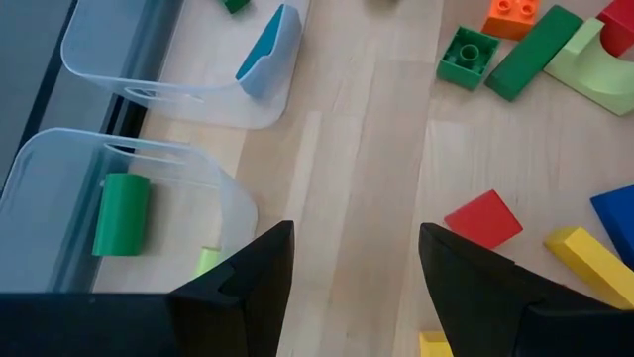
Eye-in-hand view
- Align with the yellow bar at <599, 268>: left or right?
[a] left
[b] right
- b
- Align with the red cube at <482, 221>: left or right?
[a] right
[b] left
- a
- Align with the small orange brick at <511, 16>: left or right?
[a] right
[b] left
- a
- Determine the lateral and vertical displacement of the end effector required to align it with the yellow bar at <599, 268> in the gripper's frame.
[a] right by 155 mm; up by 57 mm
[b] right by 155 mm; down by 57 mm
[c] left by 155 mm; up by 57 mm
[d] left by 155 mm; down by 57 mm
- b
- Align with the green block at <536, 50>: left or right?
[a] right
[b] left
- a
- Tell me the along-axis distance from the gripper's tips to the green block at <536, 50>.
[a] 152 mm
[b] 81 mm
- a
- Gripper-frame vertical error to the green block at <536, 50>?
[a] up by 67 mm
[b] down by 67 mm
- a
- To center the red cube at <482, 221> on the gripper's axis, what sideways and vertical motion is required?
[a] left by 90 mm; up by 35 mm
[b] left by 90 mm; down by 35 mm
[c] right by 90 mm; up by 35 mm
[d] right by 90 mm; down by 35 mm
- d
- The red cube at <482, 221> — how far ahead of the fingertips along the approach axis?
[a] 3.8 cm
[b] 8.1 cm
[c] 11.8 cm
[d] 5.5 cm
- b
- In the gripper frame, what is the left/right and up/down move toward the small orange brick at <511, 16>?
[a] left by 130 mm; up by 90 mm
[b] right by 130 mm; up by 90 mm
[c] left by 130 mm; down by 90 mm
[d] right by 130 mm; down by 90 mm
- b
